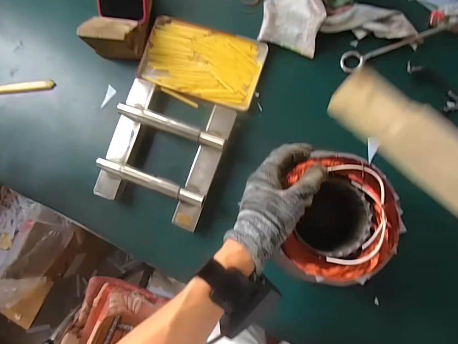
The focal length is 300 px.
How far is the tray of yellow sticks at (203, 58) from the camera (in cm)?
49.3
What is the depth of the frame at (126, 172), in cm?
47.0
